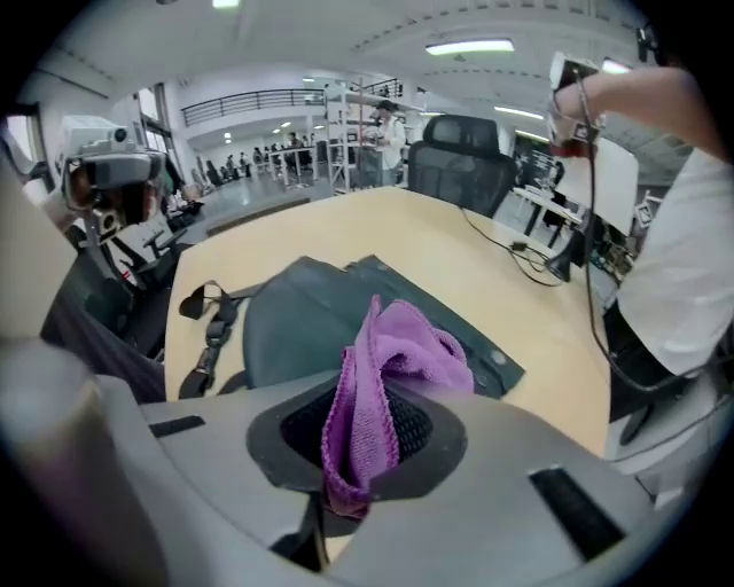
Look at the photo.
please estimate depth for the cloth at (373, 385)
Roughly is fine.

8 centimeters

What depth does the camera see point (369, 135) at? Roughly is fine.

173 centimeters

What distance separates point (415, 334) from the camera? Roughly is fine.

12 centimeters

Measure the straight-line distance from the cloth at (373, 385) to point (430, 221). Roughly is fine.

56 centimeters

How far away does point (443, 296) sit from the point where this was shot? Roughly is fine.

29 centimeters

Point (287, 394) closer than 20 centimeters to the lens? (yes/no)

yes

